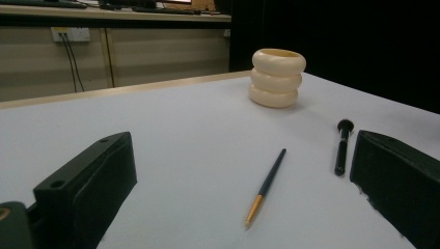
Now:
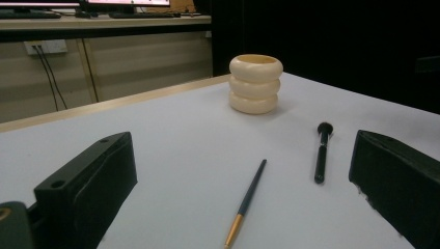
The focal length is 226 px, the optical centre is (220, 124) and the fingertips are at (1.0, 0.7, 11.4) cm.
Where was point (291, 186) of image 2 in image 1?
[310, 175]
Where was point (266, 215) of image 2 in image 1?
[285, 199]
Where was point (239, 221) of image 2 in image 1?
[259, 201]
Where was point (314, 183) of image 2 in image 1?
[335, 174]
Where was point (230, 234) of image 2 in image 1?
[251, 212]
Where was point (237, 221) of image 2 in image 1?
[258, 200]
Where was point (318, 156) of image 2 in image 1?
[338, 150]
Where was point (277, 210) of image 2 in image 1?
[297, 196]
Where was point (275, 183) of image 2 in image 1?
[294, 171]
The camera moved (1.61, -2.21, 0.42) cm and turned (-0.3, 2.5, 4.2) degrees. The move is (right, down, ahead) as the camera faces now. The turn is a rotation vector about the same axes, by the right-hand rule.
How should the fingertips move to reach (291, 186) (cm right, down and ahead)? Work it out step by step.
Match in image 1: (310, 175)
Lens distortion: small
Without the rotation = (310, 175) rotated by (0.3, -2.5, -4.2) degrees = (302, 167)
Parallax in y = 167 - 186 = -19 px
Pixels from centre = 167 - 124 = 43 px
Depth = (focal length * move down - pixels from centre * move ahead) / parallax = (226 * (-2.21) - 43 * 0.42) / (-19) = (-499.46 - 18.06) / (-19) = -517.52 / (-19) = 27.2 cm
Right of the camera = (x - centre x) * depth / focal length = (291 - 220) * 27.2 / 226 = 8.5 cm
Down from the camera = (y - centre y) * depth / focal length = (186 - 124) * 27.2 / 226 = 7.5 cm
Offset = (right, down, depth) - fingertips = (8.5, 7.5, 27.2) - (1.0, 0.7, 11.4) = (7.5, 6.8, 15.8) cm
Between the fingers? no
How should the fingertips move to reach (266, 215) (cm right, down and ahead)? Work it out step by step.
Match in image 1: (285, 199)
Lens distortion: small
Without the rotation = (285, 199) rotated by (0.3, -2.5, -4.2) degrees = (280, 192)
Parallax in y = 192 - 215 = -23 px
Pixels from centre = 192 - 124 = 68 px
Depth = (focal length * move down - pixels from centre * move ahead) / parallax = (226 * (-2.21) - 68 * 0.42) / (-23) = (-499.46 - 28.56) / (-23) = -528.02 / (-23) = 23.0 cm
Right of the camera = (x - centre x) * depth / focal length = (266 - 220) * 23.0 / 226 = 4.7 cm
Down from the camera = (y - centre y) * depth / focal length = (215 - 124) * 23.0 / 226 = 9.3 cm
Offset = (right, down, depth) - fingertips = (4.7, 9.3, 23.0) - (1.0, 0.7, 11.4) = (3.7, 8.6, 11.6) cm
Between the fingers? no
